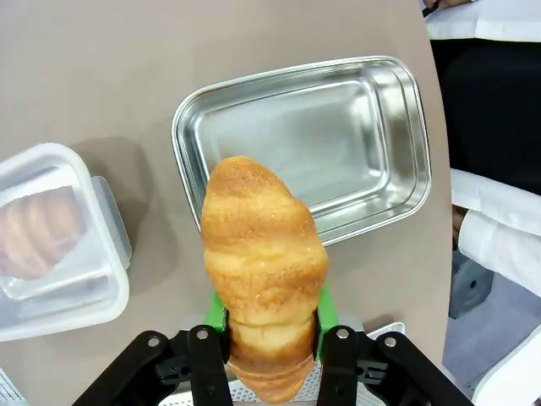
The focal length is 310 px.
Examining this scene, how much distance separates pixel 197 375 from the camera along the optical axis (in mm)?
81

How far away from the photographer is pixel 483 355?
1811 mm

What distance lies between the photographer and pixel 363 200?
263 mm

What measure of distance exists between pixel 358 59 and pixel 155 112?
0.526ft

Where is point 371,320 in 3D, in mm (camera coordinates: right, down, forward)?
(114, 126, 320)

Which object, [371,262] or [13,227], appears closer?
[13,227]

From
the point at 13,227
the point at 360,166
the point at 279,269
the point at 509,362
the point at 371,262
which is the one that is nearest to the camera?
the point at 279,269

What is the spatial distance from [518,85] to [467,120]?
9.3cm

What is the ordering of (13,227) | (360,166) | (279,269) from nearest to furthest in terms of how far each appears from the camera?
1. (279,269)
2. (13,227)
3. (360,166)

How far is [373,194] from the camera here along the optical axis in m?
0.27

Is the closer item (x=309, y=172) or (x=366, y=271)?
(x=309, y=172)

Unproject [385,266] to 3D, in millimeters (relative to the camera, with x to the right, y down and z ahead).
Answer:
(120, 61, 306)

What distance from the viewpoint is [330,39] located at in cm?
23.6

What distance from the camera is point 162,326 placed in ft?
0.89

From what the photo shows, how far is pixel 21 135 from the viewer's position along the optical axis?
0.20 m

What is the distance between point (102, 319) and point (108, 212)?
8.1 cm

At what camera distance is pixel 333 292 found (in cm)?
29.9

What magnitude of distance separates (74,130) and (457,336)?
2.18m

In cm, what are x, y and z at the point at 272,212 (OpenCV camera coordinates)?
(0.0, 0.1, 11.4)

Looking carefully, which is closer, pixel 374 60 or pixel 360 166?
pixel 374 60

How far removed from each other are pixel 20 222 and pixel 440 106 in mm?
406

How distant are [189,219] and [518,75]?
0.37 m

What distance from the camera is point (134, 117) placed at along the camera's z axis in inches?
8.73
